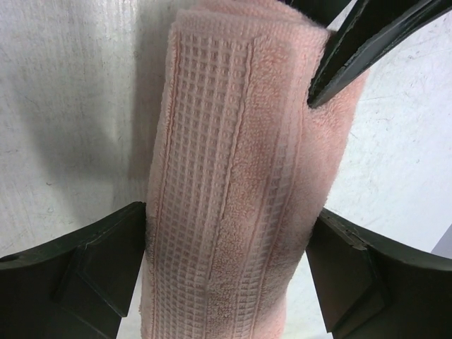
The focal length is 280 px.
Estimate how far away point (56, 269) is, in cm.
6.9
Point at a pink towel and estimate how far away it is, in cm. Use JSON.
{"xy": [247, 159], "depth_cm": 9.6}
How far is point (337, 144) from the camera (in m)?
0.11
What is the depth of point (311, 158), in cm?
10.1
